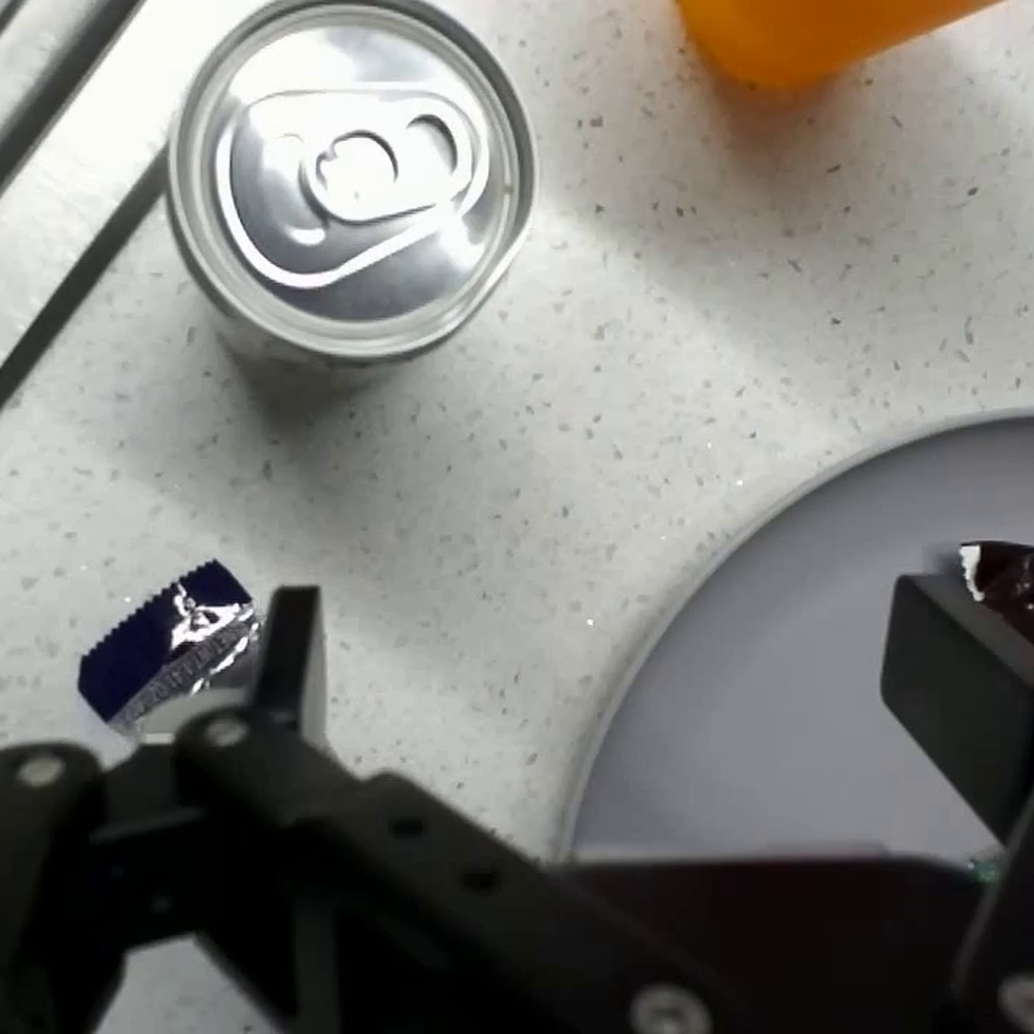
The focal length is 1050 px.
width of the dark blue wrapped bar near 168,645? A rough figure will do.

Looks like 24 mm.

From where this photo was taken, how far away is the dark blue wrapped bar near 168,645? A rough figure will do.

The dark blue wrapped bar near 168,645 sits about 248 mm away.

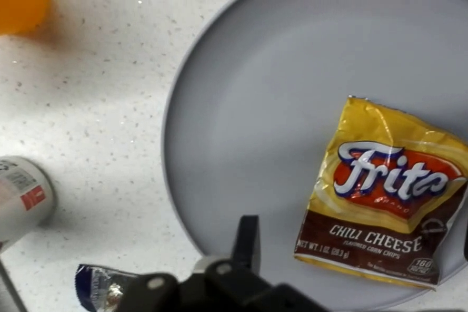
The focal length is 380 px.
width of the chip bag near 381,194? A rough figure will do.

Looks like 111 mm.

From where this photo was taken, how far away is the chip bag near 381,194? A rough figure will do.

The chip bag near 381,194 sits about 280 mm away.

